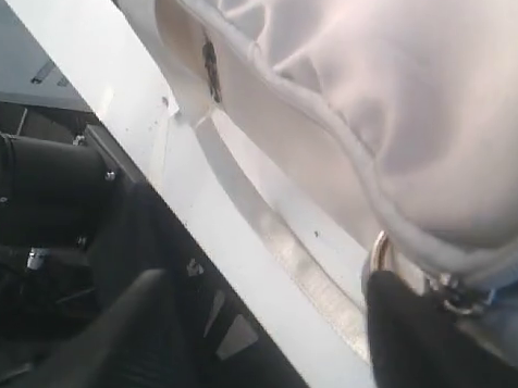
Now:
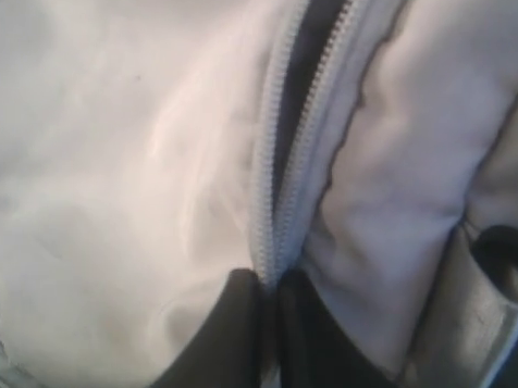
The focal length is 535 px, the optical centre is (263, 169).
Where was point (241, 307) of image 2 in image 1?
on the gripper
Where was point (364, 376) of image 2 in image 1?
on the gripper
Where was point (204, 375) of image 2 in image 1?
on the gripper
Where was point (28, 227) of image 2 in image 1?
[307, 15]
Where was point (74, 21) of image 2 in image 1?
out of view
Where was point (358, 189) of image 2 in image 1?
out of view
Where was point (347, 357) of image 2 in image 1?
on the gripper
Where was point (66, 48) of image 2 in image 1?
out of view
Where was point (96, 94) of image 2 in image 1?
out of view
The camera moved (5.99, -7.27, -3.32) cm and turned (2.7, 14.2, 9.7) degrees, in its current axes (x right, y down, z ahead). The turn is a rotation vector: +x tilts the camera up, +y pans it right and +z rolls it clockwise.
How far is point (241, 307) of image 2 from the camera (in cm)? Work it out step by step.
In image 1: it moves with the camera, so can't triangulate
Depth ≈ 9.7 cm
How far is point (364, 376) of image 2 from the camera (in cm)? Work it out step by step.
In image 1: it moves with the camera, so can't triangulate
Depth ≈ 7.6 cm
